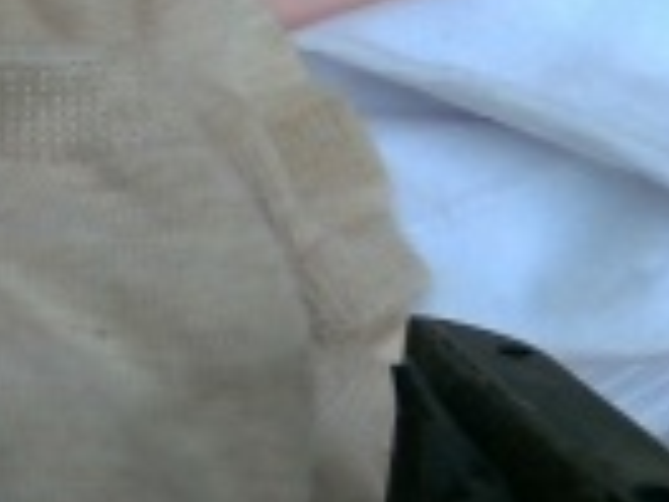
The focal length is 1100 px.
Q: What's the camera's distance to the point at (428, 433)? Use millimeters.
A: 97 mm
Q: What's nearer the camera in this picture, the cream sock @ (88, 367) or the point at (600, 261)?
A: the cream sock @ (88, 367)
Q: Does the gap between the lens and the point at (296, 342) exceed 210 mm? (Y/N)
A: N
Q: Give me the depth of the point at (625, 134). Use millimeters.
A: 157 mm
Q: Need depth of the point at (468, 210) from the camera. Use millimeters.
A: 159 mm
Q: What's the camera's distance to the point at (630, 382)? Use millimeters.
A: 170 mm
